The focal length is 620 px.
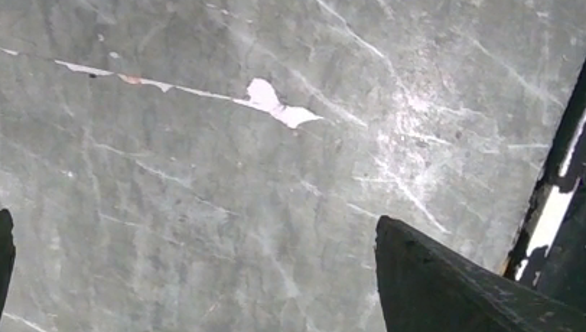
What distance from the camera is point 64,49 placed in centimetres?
25.6

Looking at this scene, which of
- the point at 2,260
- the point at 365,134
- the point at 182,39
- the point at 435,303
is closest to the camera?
the point at 435,303

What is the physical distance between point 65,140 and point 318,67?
116mm

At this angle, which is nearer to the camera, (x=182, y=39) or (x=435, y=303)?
(x=435, y=303)

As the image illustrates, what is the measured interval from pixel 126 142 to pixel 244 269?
8.2 centimetres

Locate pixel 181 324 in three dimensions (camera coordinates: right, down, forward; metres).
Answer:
(-0.055, 0.078, 0.303)

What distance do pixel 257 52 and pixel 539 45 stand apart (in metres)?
0.12

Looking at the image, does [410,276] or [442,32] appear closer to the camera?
[410,276]

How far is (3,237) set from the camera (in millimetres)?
139

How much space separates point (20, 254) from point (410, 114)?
0.19 m

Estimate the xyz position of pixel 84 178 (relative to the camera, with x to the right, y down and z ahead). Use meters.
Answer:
(-0.095, 0.006, 0.275)

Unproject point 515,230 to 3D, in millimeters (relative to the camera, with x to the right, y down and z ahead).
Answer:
(101, 29, 300)

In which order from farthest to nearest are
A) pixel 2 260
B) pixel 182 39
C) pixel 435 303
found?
1. pixel 182 39
2. pixel 2 260
3. pixel 435 303

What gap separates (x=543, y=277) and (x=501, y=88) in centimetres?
9.5

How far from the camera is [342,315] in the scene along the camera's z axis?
30.8cm

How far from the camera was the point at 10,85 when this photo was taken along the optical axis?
258 mm

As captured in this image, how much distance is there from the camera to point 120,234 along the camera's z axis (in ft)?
0.94

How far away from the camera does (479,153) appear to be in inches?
11.26

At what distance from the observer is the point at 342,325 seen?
310 mm

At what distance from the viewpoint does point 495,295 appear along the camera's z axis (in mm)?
100

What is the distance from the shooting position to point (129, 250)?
288 mm

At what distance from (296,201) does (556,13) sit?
13.3cm

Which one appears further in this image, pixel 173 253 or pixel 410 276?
pixel 173 253
